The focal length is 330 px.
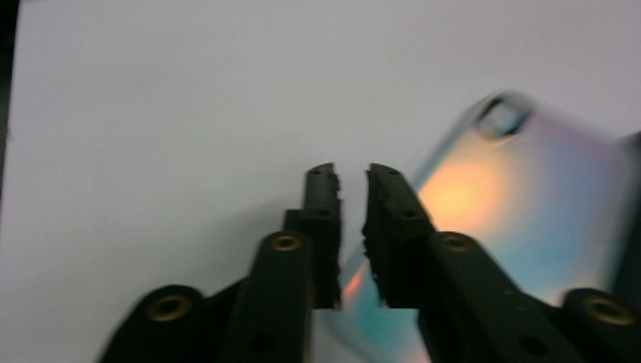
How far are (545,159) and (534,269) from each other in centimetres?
6.3

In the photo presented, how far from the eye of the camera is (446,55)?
20.8 cm

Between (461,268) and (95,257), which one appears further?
(95,257)

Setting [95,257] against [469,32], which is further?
[469,32]

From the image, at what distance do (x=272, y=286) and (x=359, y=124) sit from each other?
0.415ft

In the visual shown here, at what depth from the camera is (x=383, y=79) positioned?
0.636ft

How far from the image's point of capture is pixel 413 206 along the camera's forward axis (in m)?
0.09

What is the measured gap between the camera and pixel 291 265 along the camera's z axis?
6.7cm

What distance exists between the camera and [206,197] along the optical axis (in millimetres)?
147

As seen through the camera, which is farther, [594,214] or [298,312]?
[594,214]

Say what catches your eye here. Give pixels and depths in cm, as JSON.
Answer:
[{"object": "iridescent phone case", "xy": [490, 204], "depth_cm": 15.1}]

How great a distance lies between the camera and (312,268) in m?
0.07

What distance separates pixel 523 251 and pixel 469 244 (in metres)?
0.09

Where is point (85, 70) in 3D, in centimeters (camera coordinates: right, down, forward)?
(-13.5, -6.4, 18.8)

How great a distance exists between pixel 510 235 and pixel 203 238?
0.433 ft

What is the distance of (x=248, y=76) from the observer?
19.0 cm

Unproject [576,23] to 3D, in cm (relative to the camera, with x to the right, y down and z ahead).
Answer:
(18.5, -11.3, 23.3)

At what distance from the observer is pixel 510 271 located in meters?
0.13
